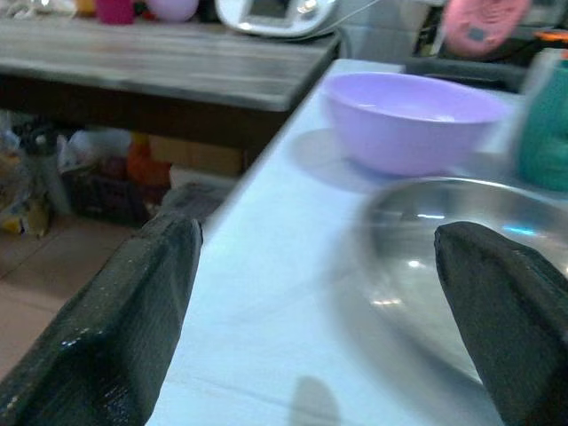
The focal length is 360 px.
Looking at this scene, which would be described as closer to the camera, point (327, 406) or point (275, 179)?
point (327, 406)

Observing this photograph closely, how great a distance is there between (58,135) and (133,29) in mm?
640

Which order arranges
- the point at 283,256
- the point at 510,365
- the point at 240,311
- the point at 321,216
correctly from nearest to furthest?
the point at 510,365
the point at 240,311
the point at 283,256
the point at 321,216

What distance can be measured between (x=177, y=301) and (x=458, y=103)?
331 mm

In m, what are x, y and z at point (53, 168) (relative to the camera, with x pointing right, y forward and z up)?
(-0.792, 1.222, 0.141)

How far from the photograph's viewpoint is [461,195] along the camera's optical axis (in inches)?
8.80

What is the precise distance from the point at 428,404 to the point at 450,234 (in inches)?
3.44

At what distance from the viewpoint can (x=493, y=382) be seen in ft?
0.249

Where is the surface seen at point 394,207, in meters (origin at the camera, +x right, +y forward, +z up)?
(0.068, 0.223, 0.001)

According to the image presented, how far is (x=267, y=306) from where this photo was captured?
17.9cm

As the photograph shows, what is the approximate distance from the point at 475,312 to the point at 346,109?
21.8cm

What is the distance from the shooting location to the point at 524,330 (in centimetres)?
6.5

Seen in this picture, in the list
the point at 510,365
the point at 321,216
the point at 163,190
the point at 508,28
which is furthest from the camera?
the point at 163,190

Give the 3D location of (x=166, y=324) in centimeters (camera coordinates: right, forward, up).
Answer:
(-2.5, 7.4, -2.4)

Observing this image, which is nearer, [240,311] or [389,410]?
[389,410]

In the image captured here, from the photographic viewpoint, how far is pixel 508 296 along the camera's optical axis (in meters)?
0.069

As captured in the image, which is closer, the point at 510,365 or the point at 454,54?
the point at 510,365

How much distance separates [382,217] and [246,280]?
3.58 inches

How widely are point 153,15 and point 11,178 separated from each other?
699 mm

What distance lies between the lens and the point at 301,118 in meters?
0.399

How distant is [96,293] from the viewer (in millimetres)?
61

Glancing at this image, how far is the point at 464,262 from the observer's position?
0.284 feet

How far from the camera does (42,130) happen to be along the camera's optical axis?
50.62 inches
